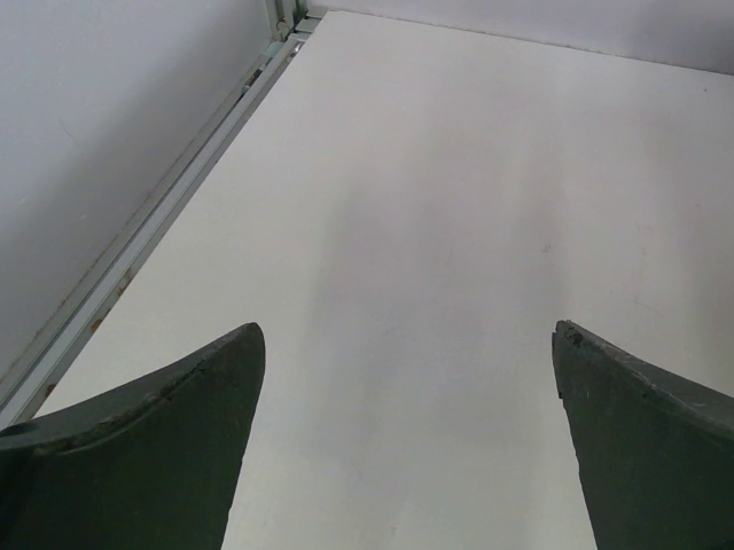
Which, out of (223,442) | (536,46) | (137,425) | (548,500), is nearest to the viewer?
(137,425)

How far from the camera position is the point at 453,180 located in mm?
346

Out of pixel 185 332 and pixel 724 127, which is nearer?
pixel 185 332

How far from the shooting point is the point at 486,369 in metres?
0.261

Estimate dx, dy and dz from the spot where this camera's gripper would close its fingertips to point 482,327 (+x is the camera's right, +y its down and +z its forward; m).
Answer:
(0.053, 0.011, 0.127)

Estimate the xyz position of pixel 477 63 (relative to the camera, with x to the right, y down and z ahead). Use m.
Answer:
(0.100, -0.189, 0.433)

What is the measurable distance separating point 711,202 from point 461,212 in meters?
0.180

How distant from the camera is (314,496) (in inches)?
8.96

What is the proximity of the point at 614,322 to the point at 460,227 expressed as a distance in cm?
11.1

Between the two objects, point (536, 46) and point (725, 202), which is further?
point (536, 46)

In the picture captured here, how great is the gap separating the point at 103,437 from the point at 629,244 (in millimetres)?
316

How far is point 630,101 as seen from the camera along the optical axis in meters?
0.396

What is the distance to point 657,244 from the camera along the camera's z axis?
30.6 cm

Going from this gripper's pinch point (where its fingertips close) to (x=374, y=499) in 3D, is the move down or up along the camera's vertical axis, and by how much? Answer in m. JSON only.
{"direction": "down", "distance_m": 0.085}

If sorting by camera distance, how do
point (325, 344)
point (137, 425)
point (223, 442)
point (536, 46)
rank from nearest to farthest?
point (137, 425) → point (223, 442) → point (325, 344) → point (536, 46)

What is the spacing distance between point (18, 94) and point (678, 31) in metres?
0.499

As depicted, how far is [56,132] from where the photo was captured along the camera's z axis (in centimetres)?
31.4

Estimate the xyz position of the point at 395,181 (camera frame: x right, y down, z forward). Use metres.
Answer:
(0.021, -0.066, 0.347)

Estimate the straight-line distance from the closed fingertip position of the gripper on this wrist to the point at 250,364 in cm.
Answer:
4.6

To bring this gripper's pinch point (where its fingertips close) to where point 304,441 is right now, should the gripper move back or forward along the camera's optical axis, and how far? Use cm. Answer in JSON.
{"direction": "forward", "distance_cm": 9.4}

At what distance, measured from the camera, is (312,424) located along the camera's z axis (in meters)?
0.247

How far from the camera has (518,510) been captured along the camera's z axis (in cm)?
21.9

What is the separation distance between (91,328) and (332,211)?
0.164 meters

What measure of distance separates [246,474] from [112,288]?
169 mm

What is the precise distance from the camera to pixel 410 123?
38.4 centimetres

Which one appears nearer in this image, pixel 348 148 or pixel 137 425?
pixel 137 425

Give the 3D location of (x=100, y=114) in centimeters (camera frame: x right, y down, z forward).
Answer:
(-17.4, -10.6, 34.0)
